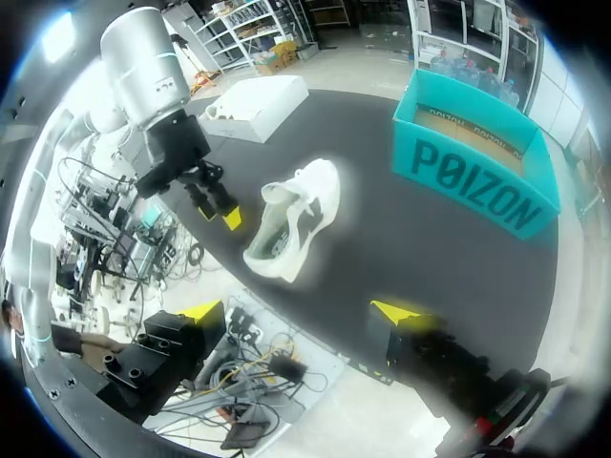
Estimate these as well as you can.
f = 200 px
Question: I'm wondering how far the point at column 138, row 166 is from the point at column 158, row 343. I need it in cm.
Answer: around 158.2 centimeters

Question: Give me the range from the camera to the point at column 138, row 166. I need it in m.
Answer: around 1.071 meters

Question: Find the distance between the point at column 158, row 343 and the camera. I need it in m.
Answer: around 0.064 meters

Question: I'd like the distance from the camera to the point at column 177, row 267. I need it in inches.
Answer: around 62.3 inches

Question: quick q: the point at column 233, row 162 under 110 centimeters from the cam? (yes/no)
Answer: yes

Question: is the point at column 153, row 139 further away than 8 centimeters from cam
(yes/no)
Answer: yes

